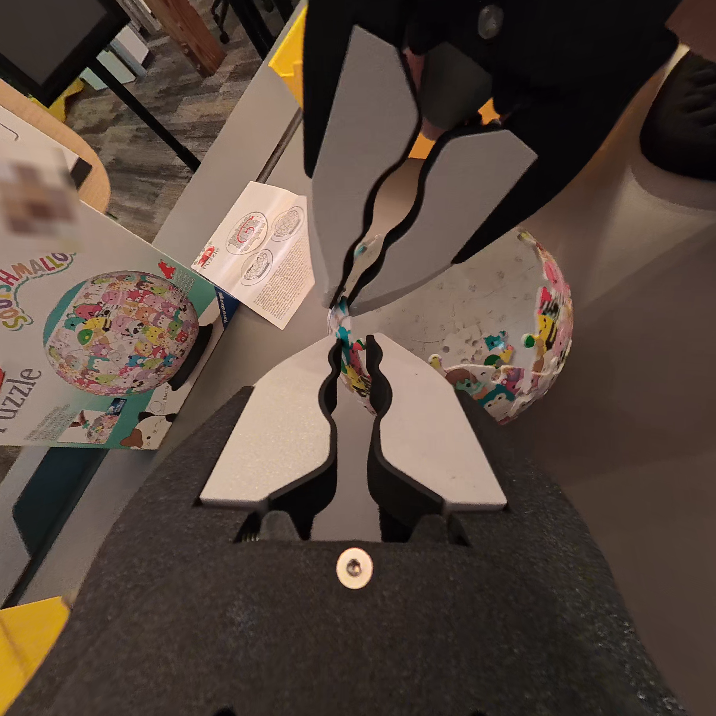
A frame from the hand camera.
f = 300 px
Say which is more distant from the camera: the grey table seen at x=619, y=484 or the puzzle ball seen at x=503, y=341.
grey table
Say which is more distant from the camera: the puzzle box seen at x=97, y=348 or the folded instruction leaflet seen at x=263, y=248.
folded instruction leaflet
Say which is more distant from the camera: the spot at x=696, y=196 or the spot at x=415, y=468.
spot at x=696, y=196
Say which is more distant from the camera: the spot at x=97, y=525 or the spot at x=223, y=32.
spot at x=223, y=32
